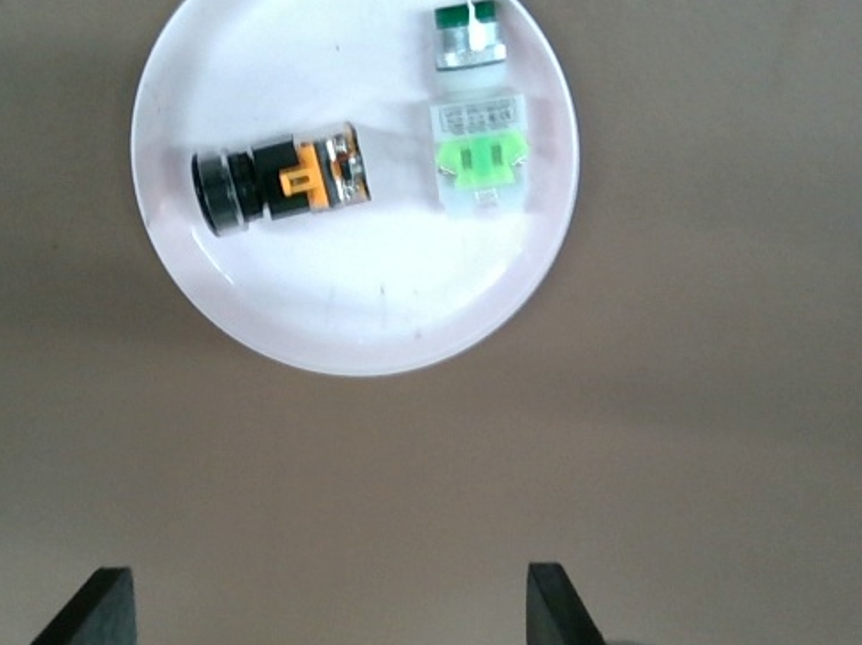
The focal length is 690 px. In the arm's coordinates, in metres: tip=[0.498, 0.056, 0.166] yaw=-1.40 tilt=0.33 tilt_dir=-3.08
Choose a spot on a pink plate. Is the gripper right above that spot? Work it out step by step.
Pink plate: at (335, 315)
Where the gripper would land: (367, 301)
Offset right in the image ~ -0.015 m
Offset up in the image ~ -0.006 m
Image right, in the arm's axes = (cos(yaw), sin(yaw)) = (cos(-1.40), sin(-1.40)) = (0.170, -0.985)
Image up, in the arm's axes = (-sin(yaw), cos(yaw)) = (0.985, 0.170)
Move = offset right * image right + offset up * image up = -0.015 * (0.170, -0.985) + (-0.006) * (0.985, 0.170) = (-0.008, 0.014) m
Goal = tip + move = (0.498, 0.056) + (-0.008, 0.014) = (0.490, 0.070) m
Distance to move = sqrt((-0.008)**2 + 0.014**2) = 0.016 m
Lined up (within 0.02 m)? 0.016 < 0.02, so yes
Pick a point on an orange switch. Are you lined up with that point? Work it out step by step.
Orange switch: at (279, 180)
Where the gripper would land: (367, 301)
Offset right in the image ~ -0.030 m
Offset up in the image ~ 0.066 m
Image right, in the arm's axes = (cos(yaw), sin(yaw)) = (cos(-1.40), sin(-1.40)) = (0.170, -0.985)
Image up, in the arm's axes = (-sin(yaw), cos(yaw)) = (0.985, 0.170)
Move = offset right * image right + offset up * image up = -0.030 * (0.170, -0.985) + 0.066 * (0.985, 0.170) = (0.060, 0.041) m
Goal = tip + move = (0.498, 0.056) + (0.060, 0.041) = (0.558, 0.097) m
Distance to move = sqrt(0.060**2 + 0.041**2) = 0.073 m
Lined up (within 0.02 m)? 0.073 >= 0.02, so no
